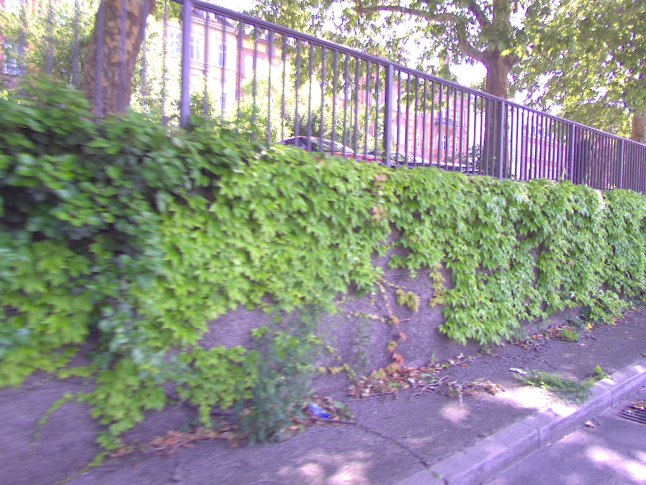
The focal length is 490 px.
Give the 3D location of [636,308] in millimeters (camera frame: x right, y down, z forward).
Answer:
(5005, 1008, 8009)

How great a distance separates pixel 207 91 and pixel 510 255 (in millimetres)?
3925

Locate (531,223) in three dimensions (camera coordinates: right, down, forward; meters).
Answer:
(2.40, -0.21, 5.71)

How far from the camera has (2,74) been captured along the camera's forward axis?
7.94ft

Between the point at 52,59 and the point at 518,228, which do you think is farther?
the point at 518,228

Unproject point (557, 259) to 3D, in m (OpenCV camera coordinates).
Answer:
(2.95, 0.20, 6.27)

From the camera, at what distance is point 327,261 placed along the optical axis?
3.70 metres

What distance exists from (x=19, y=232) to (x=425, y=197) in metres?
3.16

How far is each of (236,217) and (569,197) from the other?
4629 mm

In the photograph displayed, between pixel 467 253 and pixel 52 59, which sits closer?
pixel 52 59

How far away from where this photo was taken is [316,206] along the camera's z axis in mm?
3560

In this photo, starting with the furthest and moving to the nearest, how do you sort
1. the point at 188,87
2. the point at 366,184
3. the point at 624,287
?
the point at 624,287, the point at 366,184, the point at 188,87

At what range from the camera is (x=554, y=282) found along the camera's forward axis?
6234 mm

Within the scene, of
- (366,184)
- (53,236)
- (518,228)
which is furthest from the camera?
(518,228)

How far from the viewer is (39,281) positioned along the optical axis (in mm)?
2412

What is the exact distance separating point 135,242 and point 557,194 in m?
5.13

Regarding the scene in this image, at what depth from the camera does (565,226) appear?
21.5 ft

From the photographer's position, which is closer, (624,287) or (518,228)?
(518,228)

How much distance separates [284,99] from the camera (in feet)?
12.0

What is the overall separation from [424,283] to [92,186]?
3.15 m

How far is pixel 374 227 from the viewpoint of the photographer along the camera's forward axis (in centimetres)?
403

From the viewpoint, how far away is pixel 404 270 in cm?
444

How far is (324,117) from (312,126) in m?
0.21
